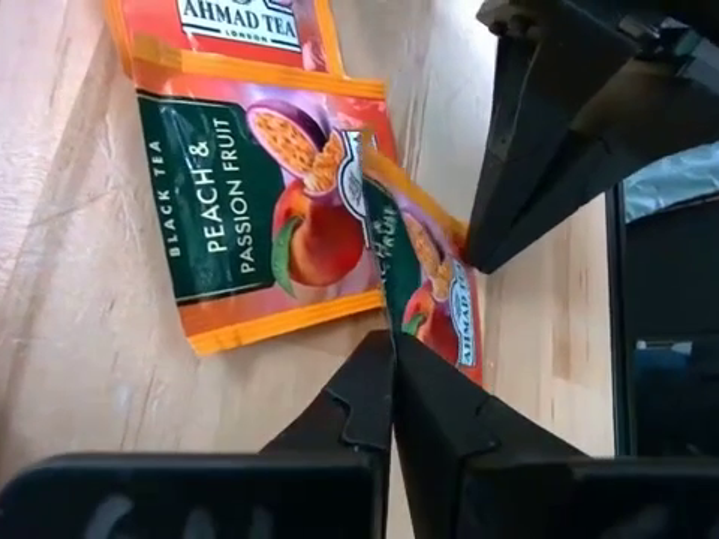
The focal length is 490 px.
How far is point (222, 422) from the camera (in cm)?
10.1
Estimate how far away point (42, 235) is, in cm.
8.6
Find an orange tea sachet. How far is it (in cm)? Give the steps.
Pixel: (252, 126)
Endpoints: (256, 64), (300, 326)
Span in pixels = √((300 - 256)² + (326 - 64)²) = 266 px
True span ≈ 6.4 cm
Distance from the camera = focal length · true span / span in pixels = 490 · 6.4 / 266 = 11.8 cm
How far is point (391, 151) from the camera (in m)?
0.14
